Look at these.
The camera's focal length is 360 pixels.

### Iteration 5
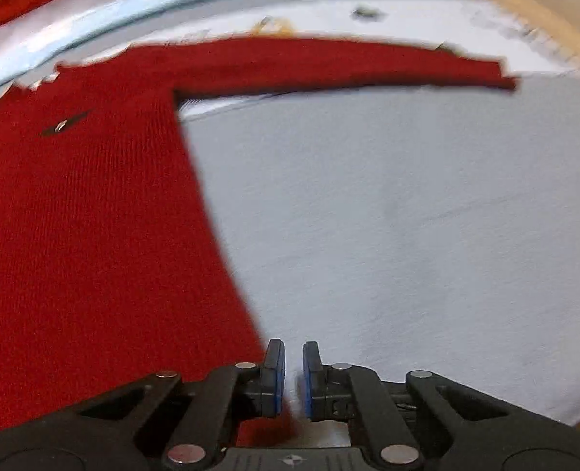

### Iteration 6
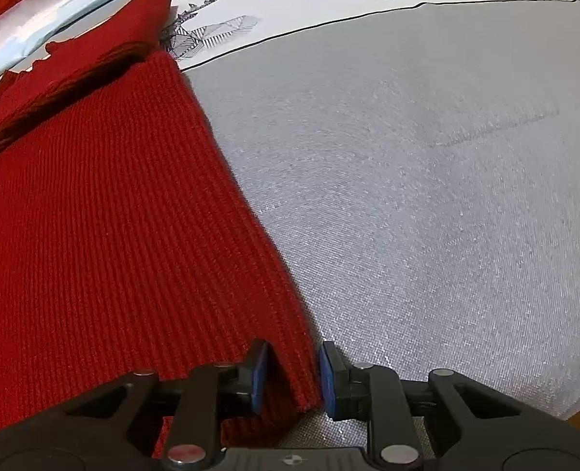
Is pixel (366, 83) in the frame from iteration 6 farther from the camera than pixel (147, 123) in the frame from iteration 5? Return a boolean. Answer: false
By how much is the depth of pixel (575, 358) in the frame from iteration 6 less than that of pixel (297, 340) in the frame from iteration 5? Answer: 7.1 cm
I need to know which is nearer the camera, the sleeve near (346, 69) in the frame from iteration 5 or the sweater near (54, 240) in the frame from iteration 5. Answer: the sweater
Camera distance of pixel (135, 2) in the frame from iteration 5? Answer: 63.3 cm
